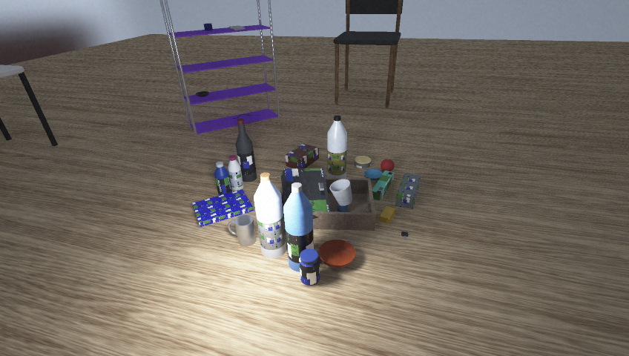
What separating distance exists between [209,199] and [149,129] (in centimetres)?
106.9

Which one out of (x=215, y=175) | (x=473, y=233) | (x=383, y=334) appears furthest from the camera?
(x=215, y=175)

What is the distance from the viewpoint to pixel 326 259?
1.13 metres

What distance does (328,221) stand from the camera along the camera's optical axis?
49.15 inches

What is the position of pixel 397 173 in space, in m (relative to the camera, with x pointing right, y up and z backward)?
(0.403, 0.020, -1.612)

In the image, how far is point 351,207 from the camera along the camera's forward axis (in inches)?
54.43

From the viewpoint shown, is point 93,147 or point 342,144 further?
point 93,147

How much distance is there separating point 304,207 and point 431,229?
560 millimetres

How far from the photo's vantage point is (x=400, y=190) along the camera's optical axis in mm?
1380

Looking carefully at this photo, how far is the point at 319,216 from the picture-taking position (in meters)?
1.24

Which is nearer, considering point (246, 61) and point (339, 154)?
point (339, 154)

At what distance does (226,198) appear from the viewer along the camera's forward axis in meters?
1.43

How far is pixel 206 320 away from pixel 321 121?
5.076ft

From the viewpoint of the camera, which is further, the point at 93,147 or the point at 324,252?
the point at 93,147

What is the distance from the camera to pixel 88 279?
1.08 m

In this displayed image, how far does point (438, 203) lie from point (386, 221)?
273 mm

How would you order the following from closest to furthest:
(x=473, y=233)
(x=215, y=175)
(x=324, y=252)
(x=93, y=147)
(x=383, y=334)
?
(x=383, y=334)
(x=324, y=252)
(x=473, y=233)
(x=215, y=175)
(x=93, y=147)

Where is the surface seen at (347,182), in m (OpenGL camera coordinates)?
(0.131, -0.016, -1.315)

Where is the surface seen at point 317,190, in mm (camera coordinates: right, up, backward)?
(10, -47, -1279)

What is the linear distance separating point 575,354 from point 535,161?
1.11m

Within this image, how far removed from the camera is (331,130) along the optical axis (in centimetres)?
144.8

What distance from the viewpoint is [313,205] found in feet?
4.10

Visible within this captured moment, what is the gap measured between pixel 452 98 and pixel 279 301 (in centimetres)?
220.5
